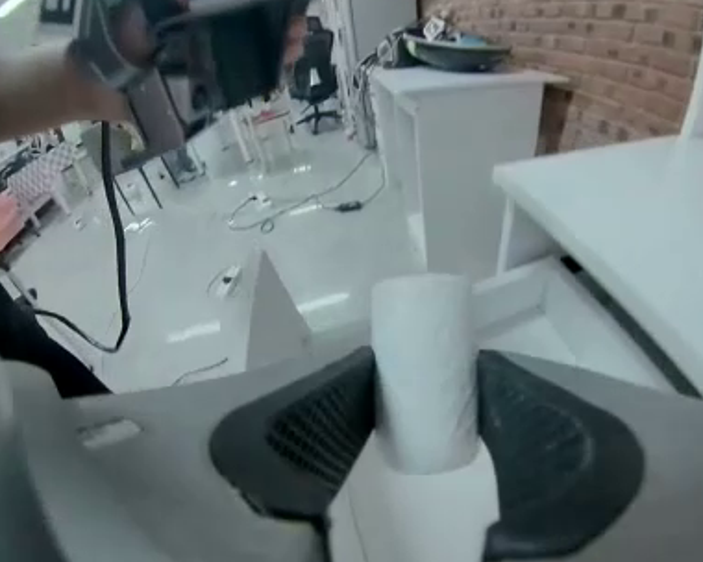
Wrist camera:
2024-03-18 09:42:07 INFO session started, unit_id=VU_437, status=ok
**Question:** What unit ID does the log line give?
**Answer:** VU_437

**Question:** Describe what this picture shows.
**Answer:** A gripper with black fingers holds a white cylinder near an open white drawer, in a room with a shiny pale floor, scattered cables and a brick wall.

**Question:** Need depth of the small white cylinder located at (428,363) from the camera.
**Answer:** roughly 10.1 cm

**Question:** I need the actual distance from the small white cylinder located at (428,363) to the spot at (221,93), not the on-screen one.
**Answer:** roughly 21.0 cm

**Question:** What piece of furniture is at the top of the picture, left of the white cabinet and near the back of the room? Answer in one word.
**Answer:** Chair

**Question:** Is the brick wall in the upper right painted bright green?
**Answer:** No, it's reddish-brown.

